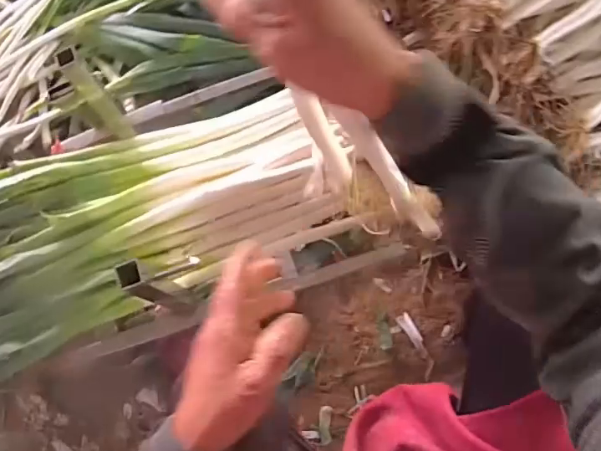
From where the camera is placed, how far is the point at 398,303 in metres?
0.855

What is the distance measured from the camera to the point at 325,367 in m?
0.837

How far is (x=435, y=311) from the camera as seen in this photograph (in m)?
0.851

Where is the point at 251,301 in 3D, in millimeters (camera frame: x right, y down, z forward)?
(-36, 56, 380)

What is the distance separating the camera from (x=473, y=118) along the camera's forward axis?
250 millimetres

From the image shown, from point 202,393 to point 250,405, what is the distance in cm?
3.4

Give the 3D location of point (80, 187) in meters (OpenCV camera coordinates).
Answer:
(-0.315, -0.058, 0.692)

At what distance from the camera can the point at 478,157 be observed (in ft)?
0.833

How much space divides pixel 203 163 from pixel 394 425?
430 millimetres

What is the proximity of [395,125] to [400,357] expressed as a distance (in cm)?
64.4

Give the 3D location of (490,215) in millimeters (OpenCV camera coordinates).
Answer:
(103, -6, 263)

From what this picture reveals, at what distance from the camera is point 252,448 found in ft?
1.340

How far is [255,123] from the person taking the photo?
2.487 feet

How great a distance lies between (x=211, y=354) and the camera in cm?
33.2

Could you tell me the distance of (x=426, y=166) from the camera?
0.269 meters
